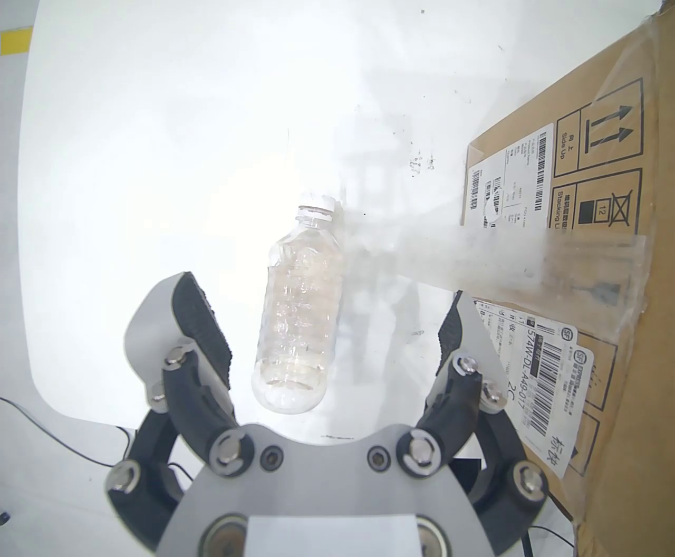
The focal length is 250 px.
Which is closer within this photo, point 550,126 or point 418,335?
point 550,126

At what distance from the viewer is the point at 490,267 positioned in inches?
7.63

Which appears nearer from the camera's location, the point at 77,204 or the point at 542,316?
the point at 542,316

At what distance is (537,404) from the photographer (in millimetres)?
144

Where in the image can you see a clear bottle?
(301, 307)

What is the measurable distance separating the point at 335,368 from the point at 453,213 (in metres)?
0.195

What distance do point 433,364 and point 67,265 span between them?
39.4 centimetres

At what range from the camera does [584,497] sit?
0.107 m

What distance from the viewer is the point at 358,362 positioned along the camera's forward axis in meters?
0.262

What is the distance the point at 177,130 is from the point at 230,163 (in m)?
0.058

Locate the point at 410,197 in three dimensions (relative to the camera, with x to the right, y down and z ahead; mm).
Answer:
(77, -79, 237)

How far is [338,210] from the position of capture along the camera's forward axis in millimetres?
238

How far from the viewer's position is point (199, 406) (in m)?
0.066

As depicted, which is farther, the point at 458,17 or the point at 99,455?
the point at 99,455

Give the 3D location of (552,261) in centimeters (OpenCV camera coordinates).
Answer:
(12.7, -1.1, 13.6)

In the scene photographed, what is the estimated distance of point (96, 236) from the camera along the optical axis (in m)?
0.238

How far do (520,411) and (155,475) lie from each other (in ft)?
0.654

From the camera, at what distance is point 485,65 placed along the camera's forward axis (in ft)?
0.720
